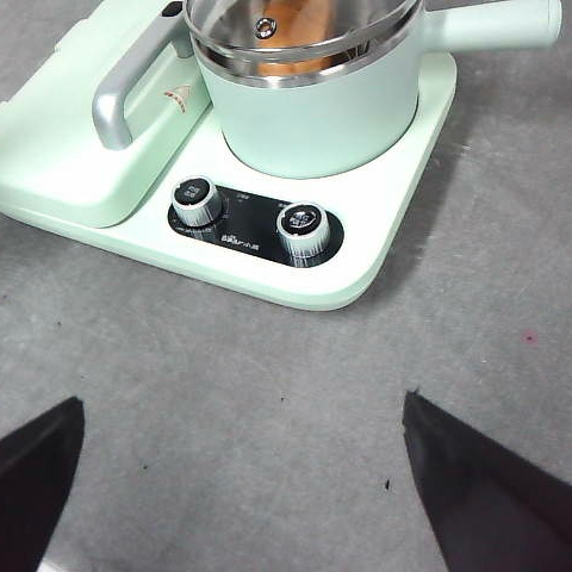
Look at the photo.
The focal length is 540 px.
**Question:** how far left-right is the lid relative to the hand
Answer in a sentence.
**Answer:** Centering the tool tip on the lid calls for a sideways translation of 0.023 m right.

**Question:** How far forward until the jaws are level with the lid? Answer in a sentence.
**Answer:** Along the gripper's pointing direction, the lid lies ahead of the fingertips by 0.273 m.

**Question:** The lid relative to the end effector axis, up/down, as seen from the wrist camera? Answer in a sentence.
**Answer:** Aligning the fingers with the lid, as seen in the wrist camera, takes a vertical move of 0.094 m up.

